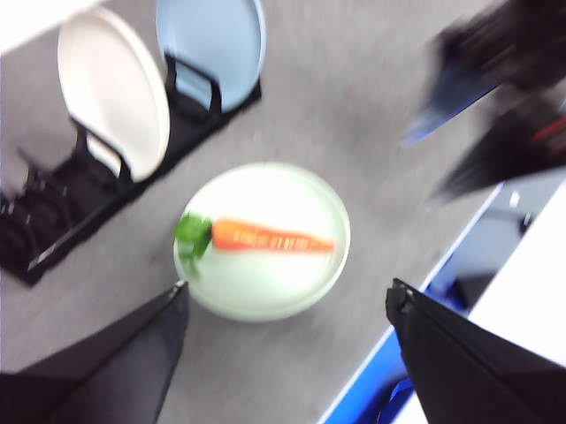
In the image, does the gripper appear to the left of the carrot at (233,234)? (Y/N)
N
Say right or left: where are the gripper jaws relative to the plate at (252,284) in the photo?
right
